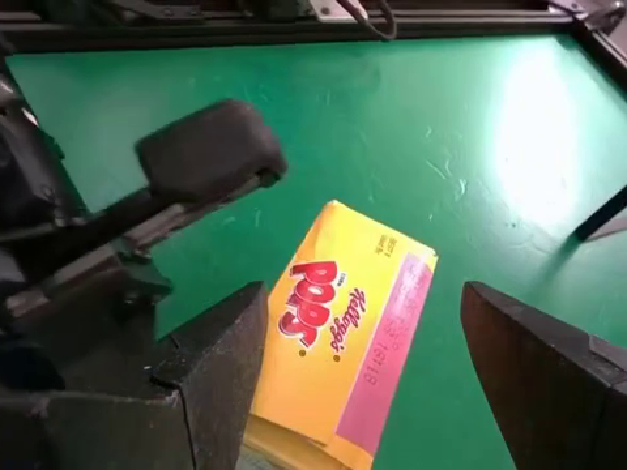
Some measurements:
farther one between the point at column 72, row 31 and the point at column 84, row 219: the point at column 72, row 31
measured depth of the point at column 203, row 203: 13.3 centimetres
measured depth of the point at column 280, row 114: 32.2 centimetres
